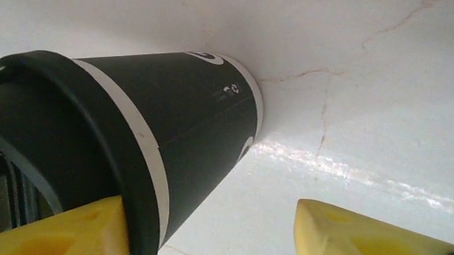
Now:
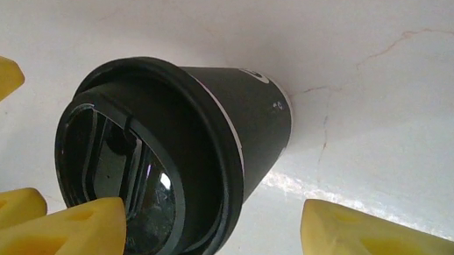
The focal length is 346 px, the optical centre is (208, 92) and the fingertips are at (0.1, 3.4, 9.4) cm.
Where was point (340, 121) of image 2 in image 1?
[342, 109]
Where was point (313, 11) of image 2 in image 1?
out of view
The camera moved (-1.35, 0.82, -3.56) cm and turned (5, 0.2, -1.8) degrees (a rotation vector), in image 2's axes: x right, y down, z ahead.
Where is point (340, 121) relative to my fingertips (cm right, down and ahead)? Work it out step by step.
Same point in image 1: (342, 109)
Lens distortion: small
Without the rotation = (342, 109) rotated by (-5, -0.2, 1.8) degrees = (341, 144)
Parallax in y = 144 - 121 = 23 px
Pixels from centre = 144 - 92 = 52 px
Depth = (focal length * move down - pixels from centre * move ahead) / parallax = (346 * 0.82 - 52 * (-3.56)) / 23 = (283.72 - (-185.12)) / 23 = 468.84 / 23 = 20.4 cm
Right of the camera = (x - centre x) * depth / focal length = (340 - 208) * 20.4 / 346 = 7.8 cm
Down from the camera = (y - centre y) * depth / focal length = (121 - 92) * 20.4 / 346 = 1.7 cm
Offset = (right, down, depth) - fingertips = (7.8, 1.7, 20.4) - (0.1, 3.4, 9.4) = (7.7, -1.7, 11.0) cm
Between the fingers? no
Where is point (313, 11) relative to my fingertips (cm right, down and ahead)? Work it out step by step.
Same point in image 1: out of view, so can't triangulate
Depth ≈ 19.9 cm
Right of the camera = (x - centre x) * depth / focal length = (313 - 208) * 19.9 / 346 = 6.0 cm
Down from the camera = (y - centre y) * depth / focal length = (11 - 92) * 19.9 / 346 = -4.7 cm
Offset = (right, down, depth) - fingertips = (6.0, -4.7, 19.9) - (0.1, 3.4, 9.4) = (5.9, -8.1, 10.5) cm
Between the fingers? no
